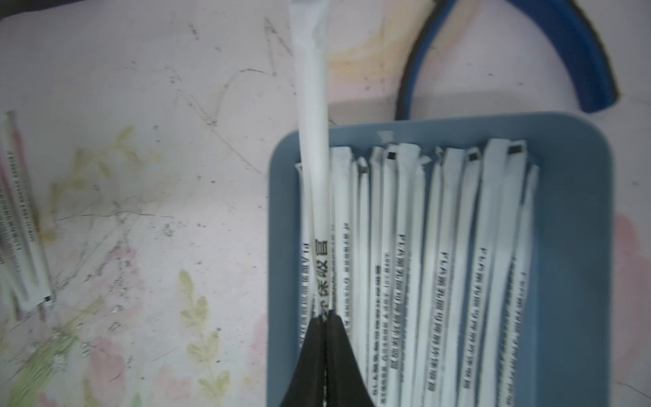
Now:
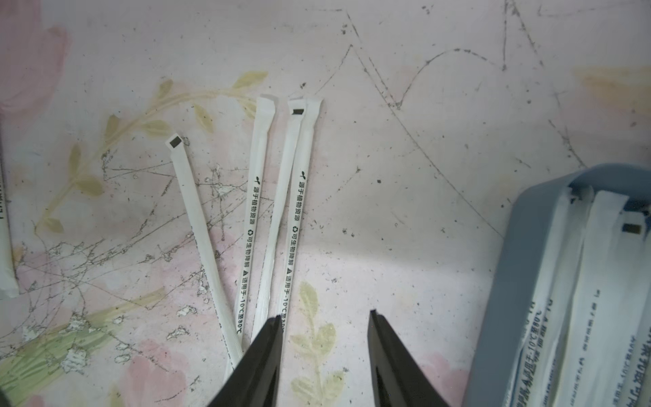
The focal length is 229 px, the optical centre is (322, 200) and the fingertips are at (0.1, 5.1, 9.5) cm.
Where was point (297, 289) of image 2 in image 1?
[178, 275]
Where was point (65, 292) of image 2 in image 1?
[47, 314]
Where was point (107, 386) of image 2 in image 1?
[80, 376]
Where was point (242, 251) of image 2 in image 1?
[141, 256]
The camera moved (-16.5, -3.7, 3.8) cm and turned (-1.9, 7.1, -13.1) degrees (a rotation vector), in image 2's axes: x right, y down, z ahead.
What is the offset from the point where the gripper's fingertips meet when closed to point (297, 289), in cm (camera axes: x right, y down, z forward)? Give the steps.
In image 1: (178, 275)
Lens distortion: small
With the camera's turn undone = (178, 275) rotated by (1.9, -7.1, 13.1) degrees = (122, 233)
Shift in x = 122 − 297 = -175 px
Pixels from centre = 122 − 322 = -200 px
Depth = (focal length × move right − pixels from centre × move ahead) / shift = (229 × (-16.5) − (-200) × 3.8) / (-175) = (-3778.5 − (-760)) / (-175) = -3018.5 / (-175) = 17.2 cm
Right of the camera ≈ -1.8 cm
Down from the camera ≈ 6.2 cm
From the fingertips = (right, down, depth) − fingertips = (-1.8, 6.2, 17.2) − (0.1, 5.1, 9.5) = (-1.9, 1.1, 7.7) cm
Between the fingers? no
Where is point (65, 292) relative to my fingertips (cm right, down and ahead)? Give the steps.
In image 1: (47, 314)
Lens distortion: small
With the camera's turn undone = (47, 314) rotated by (1.9, -7.1, 13.1) degrees = (-53, 245)
Shift in x = -53 − 65 = -118 px
Pixels from centre = -53 − 322 = -375 px
Depth = (focal length × move right − pixels from centre × move ahead) / shift = (229 × (-16.5) − (-375) × 3.8) / (-118) = (-3778.5 − (-1425)) / (-118) = -2353.5 / (-118) = 19.9 cm
Right of the camera ≈ -22.5 cm
Down from the camera ≈ 7.6 cm
From the fingertips = (right, down, depth) − fingertips = (-22.5, 7.6, 19.9) − (0.1, 5.1, 9.5) = (-22.6, 2.5, 10.4) cm
Between the fingers? no
